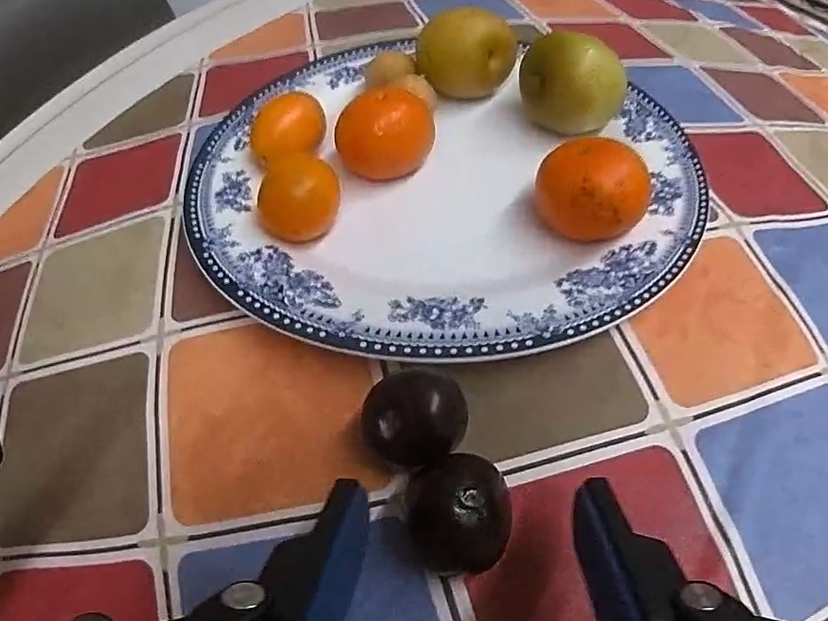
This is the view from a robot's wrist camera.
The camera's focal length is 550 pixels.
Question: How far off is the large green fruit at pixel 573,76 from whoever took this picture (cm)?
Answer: Approx. 20.8 centimeters.

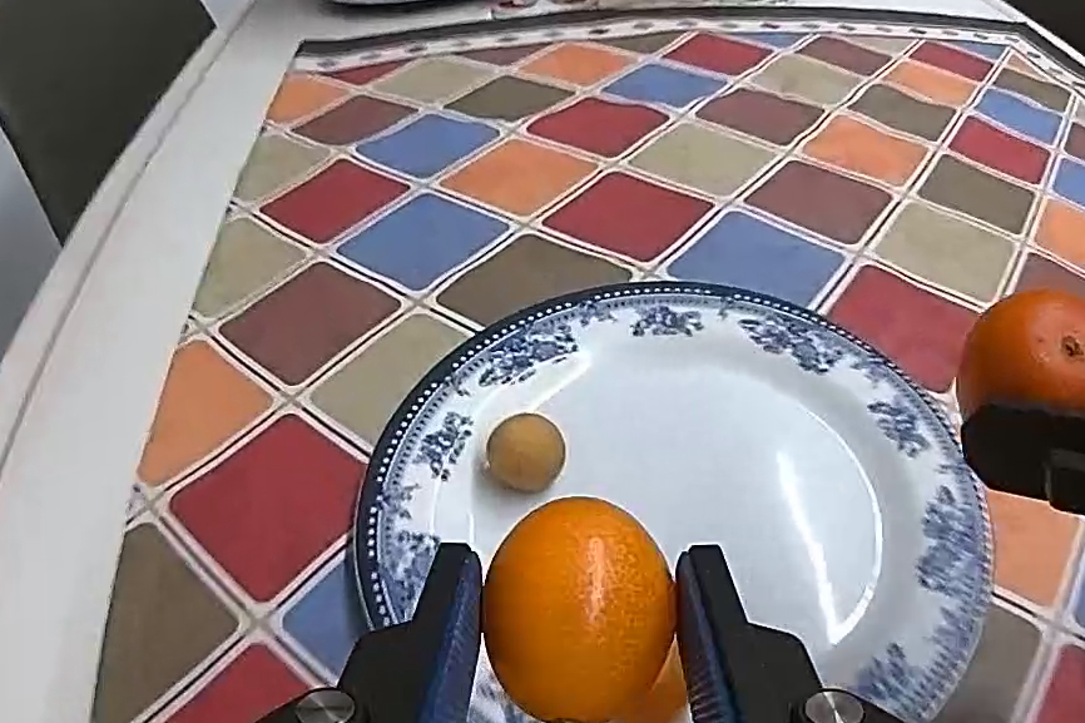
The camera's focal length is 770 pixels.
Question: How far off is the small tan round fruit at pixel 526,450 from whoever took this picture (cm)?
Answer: Approx. 26.5 centimeters.

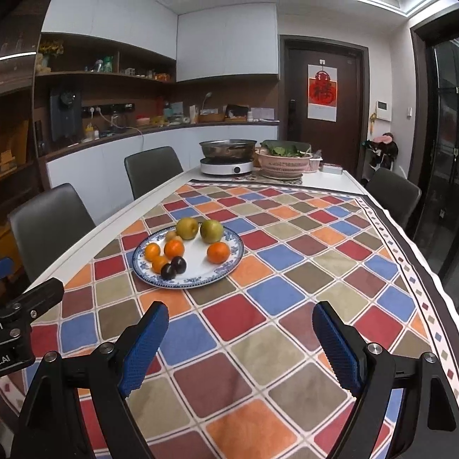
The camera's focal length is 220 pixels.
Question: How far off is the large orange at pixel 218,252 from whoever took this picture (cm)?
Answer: Approx. 37.7 centimeters.

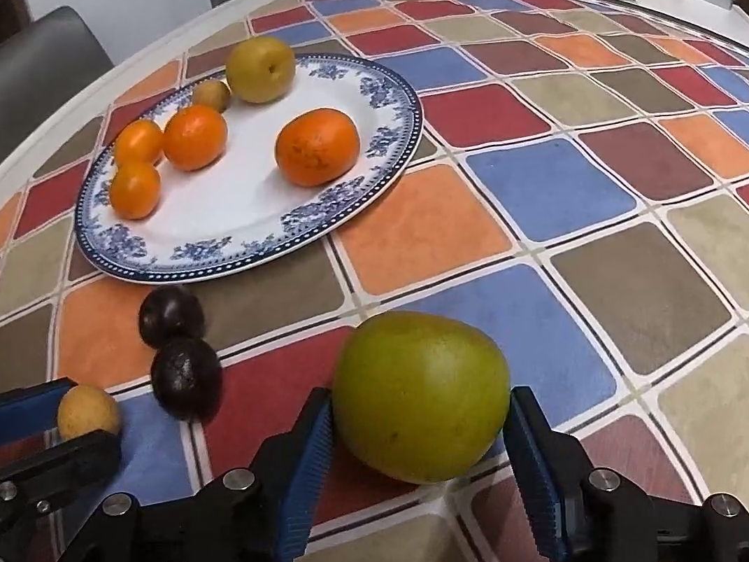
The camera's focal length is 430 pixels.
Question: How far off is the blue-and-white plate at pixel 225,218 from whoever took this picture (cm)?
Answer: Approx. 19.7 centimeters.

